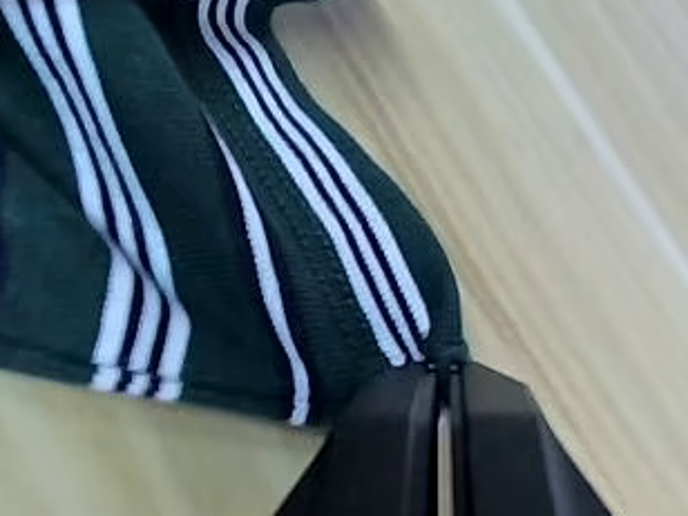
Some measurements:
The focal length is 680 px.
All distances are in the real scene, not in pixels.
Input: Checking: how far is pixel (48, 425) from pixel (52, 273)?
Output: Roughly 2.2 centimetres.
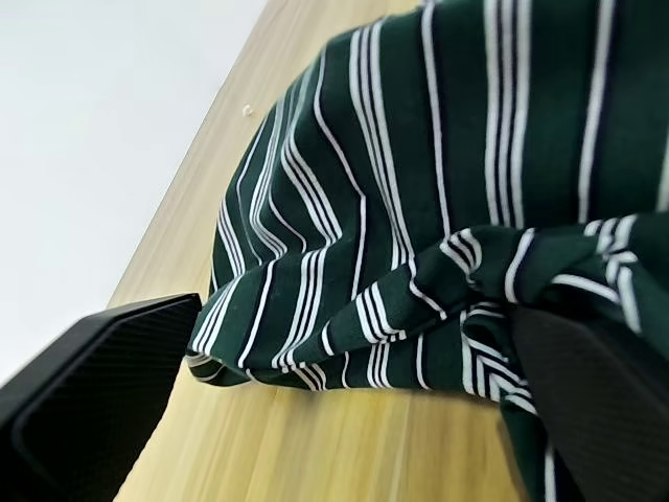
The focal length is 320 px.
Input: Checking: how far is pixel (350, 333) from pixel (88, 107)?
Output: Roughly 68.8 centimetres.
